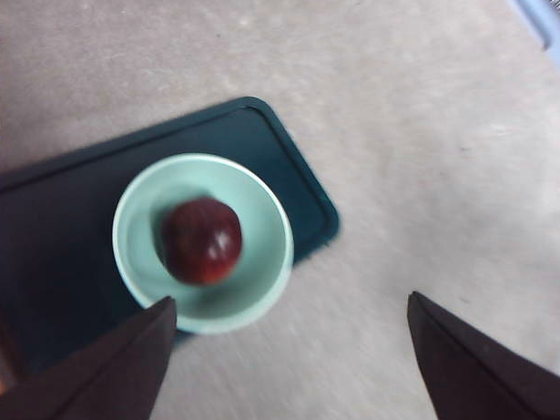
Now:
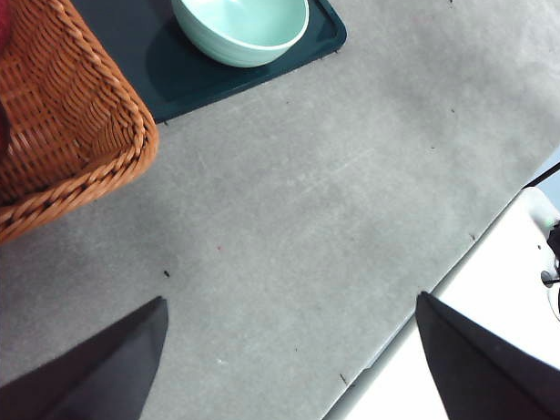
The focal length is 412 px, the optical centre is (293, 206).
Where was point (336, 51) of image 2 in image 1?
[326, 243]
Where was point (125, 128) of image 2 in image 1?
out of view
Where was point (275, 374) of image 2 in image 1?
out of view
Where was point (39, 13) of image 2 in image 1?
out of view
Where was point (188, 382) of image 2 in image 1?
out of view
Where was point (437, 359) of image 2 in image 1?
on the gripper
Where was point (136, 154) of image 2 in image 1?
out of view
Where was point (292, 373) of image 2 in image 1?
out of view
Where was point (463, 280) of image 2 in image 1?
out of view
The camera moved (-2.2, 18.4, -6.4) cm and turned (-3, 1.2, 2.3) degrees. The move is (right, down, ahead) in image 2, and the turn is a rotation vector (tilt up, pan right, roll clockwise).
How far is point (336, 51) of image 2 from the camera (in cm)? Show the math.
Match in image 1: (326, 243)
Lens distortion: small
With the camera's turn undone = (326, 243) rotated by (3, -1.2, -2.3) degrees = (318, 220)
Disparity in y = 220 - 51 = 169 px
Pixels from centre = 220 - 206 = 14 px
Depth = (focal length * move down - pixels from centre * move ahead) / disparity = (412 * 18.4 - 14 * (-6.4)) / 169 = (7580.8 - (-89.6)) / 169 = 7670.4 / 169 = 45.4 cm
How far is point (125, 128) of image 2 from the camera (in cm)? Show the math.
Match in image 1: out of view, so can't triangulate
Depth by eye ≈ 26.3 cm
